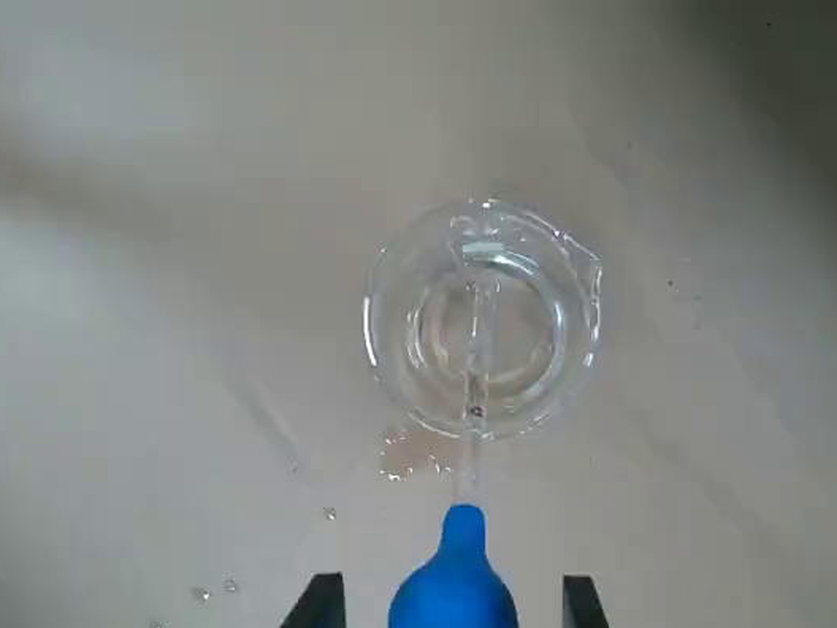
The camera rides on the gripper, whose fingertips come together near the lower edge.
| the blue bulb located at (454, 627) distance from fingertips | 0.008 m |
